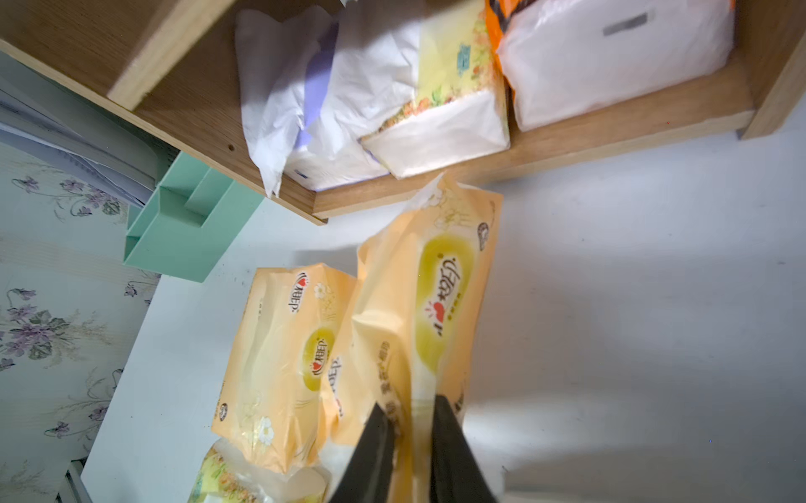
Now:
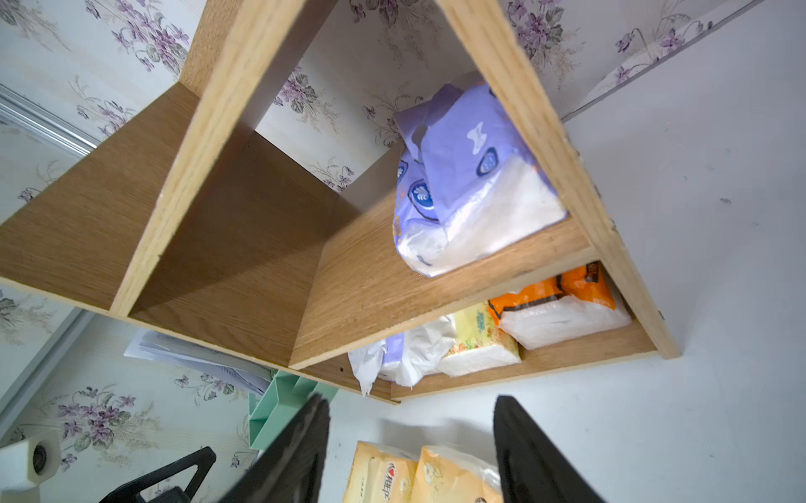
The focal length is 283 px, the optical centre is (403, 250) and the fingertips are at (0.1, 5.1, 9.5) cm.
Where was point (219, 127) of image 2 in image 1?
out of view
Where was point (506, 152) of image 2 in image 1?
out of view
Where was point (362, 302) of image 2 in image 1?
out of view
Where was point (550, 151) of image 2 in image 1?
out of view
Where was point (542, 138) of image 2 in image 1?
out of view
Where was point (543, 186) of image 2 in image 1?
out of view
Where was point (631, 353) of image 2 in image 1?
[703, 120]
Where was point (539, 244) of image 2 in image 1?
out of view
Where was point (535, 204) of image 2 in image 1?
out of view
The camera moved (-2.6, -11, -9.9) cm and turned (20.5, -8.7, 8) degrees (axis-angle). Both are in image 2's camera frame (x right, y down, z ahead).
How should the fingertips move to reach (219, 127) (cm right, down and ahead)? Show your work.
Same point in image 1: out of view, so can't triangulate
Estimated depth ≈ 10.5 cm
Right of the camera ≈ -6.8 cm
Down from the camera ≈ -4.3 cm
Offset = (right, down, depth) - fingertips = (-6.8, -4.3, 10.5) - (0.1, 5.1, 9.5) = (-6.9, -9.4, 1.0) cm
If I closed now, would that point be between the fingertips? no
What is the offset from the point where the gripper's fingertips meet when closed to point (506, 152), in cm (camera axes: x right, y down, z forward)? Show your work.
Same point in image 1: out of view, so can't triangulate
Estimated depth ≈ 13.3 cm
Right of the camera ≈ 4.9 cm
Down from the camera ≈ -4.3 cm
Offset = (right, down, depth) - fingertips = (4.9, -4.3, 13.3) - (0.1, 5.1, 9.5) = (4.8, -9.4, 3.8) cm
If I closed now, would that point be between the fingertips? no
